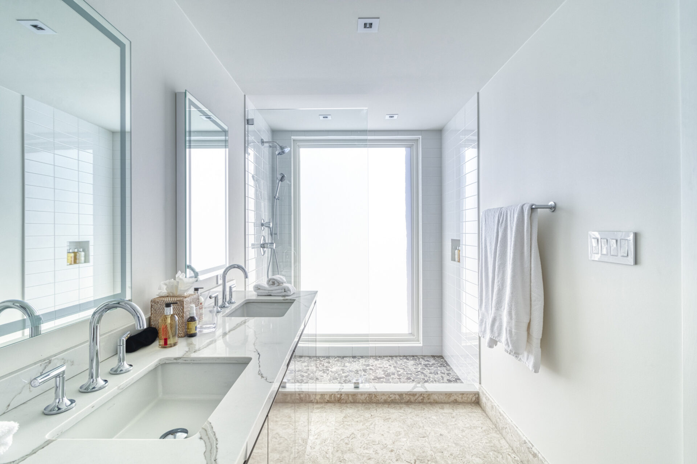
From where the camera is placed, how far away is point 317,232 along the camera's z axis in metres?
2.71

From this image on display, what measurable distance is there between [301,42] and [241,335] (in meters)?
1.63

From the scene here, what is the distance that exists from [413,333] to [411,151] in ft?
6.60

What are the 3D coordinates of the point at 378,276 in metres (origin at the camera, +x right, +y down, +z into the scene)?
(0.34, 0.49, 3.79)

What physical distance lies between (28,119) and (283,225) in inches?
71.8

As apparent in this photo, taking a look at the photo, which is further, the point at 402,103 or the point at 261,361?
the point at 402,103

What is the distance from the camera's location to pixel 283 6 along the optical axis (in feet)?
5.42

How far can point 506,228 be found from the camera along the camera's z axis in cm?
191

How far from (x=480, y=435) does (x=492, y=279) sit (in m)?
1.10

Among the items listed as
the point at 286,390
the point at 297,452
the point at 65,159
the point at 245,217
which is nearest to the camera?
the point at 65,159

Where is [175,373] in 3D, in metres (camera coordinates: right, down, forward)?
(-0.56, 0.46, 1.11)

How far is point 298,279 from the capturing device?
2.70 metres

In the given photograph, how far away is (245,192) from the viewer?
2.63 metres

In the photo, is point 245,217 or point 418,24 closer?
point 418,24

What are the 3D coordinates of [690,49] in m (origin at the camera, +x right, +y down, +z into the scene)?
(1.01, -0.54, 1.01)

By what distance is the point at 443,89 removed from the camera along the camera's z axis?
266 cm

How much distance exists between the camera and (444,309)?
12.0 feet

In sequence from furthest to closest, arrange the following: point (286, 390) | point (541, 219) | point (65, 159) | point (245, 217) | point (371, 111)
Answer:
point (371, 111)
point (245, 217)
point (541, 219)
point (286, 390)
point (65, 159)

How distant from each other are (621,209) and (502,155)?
1101 mm

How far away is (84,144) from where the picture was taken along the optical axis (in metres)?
1.04

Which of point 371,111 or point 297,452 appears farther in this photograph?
point 371,111

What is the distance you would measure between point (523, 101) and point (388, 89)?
992 mm

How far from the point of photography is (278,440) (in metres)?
1.08
